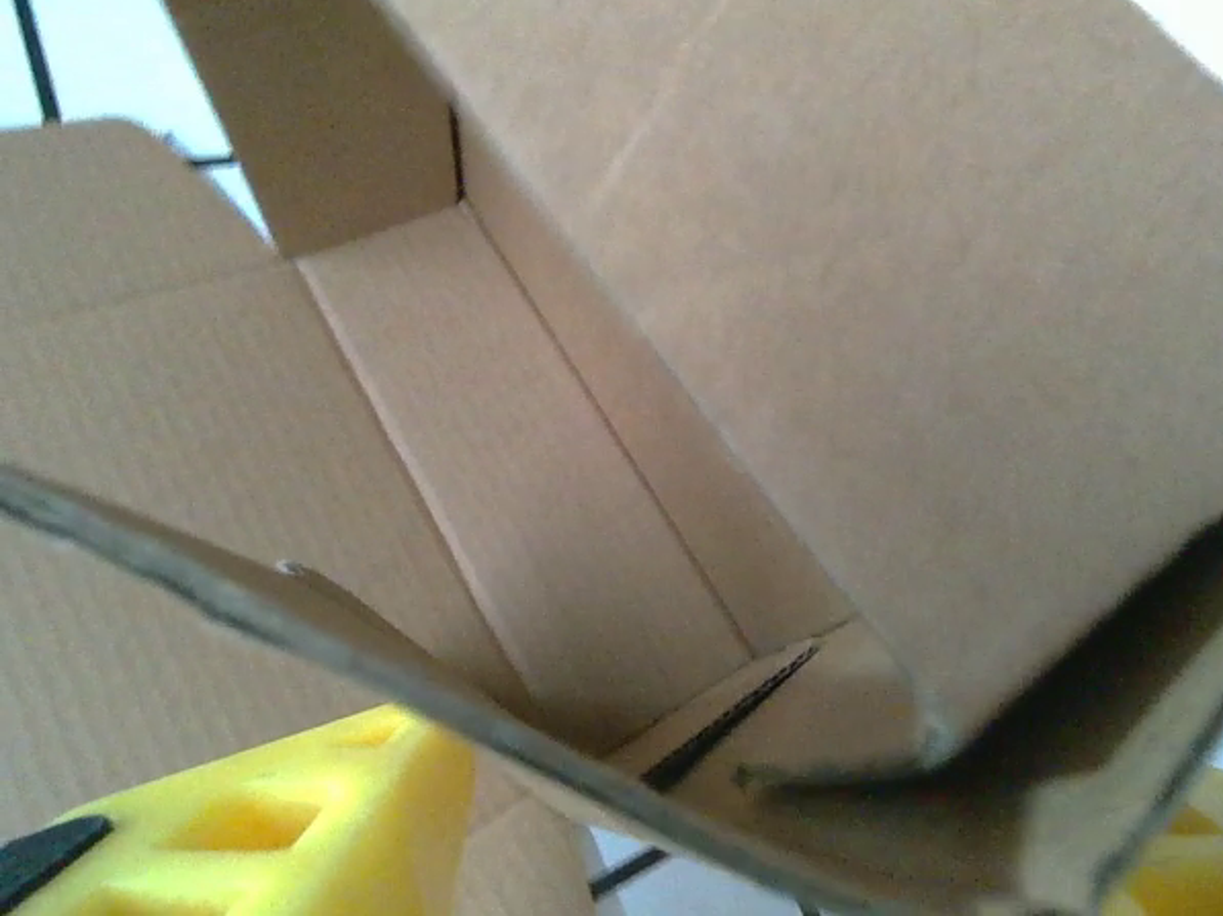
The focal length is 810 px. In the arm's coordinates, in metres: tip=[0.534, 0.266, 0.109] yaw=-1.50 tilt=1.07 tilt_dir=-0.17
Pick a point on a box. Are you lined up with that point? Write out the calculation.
Box: pixel (922, 240)
Spot straight below the gripper: (673, 731)
Offset right in the picture ≈ -0.008 m (as if seen from straight overhead; perspective puts the point's pixel right of the landing spot)
Offset up in the picture ≈ 0.019 m
Picture right, in the arm's axes = (cos(yaw), sin(yaw)) = (cos(-1.50), sin(-1.50)) = (0.071, -0.997)
Picture up, in the arm's axes = (-sin(yaw), cos(yaw)) = (0.997, 0.071)
Move = offset right × picture right + offset up × picture up = -0.008 × (0.071, -0.997) + 0.019 × (0.997, 0.071) = (0.018, 0.009) m
Goal = tip + move = (0.534, 0.266) + (0.018, 0.009) = (0.552, 0.275) m
Length of the move = √(0.018² + 0.009²) = 0.02012 m
Lined up (within 0.02 m)? 0.02012 ≥ 0.02, so no
